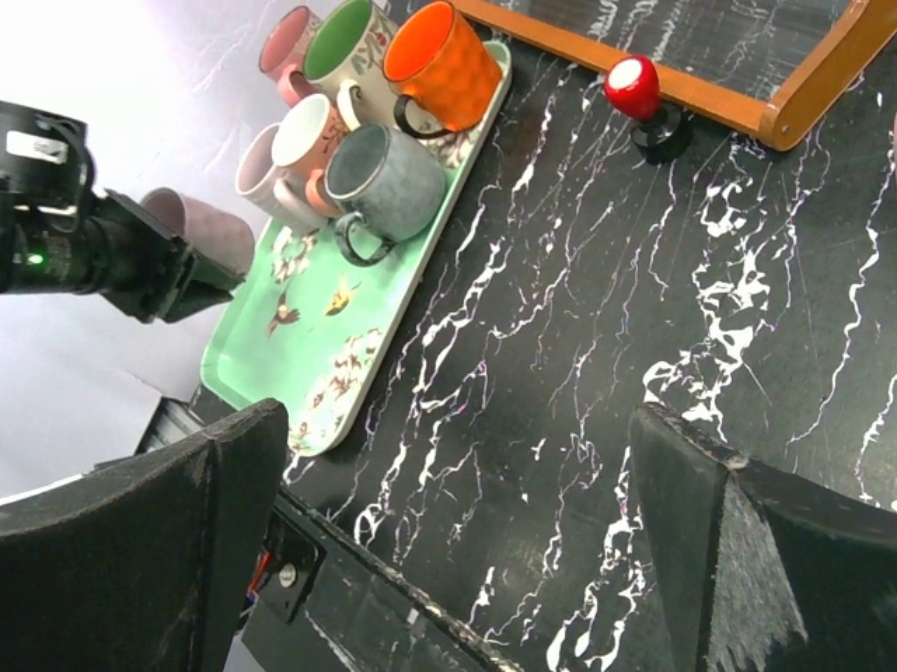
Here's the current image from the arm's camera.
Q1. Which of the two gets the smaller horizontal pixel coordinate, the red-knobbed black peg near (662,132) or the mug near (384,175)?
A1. the mug

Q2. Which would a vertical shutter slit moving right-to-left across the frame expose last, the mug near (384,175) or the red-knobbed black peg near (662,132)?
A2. the mug

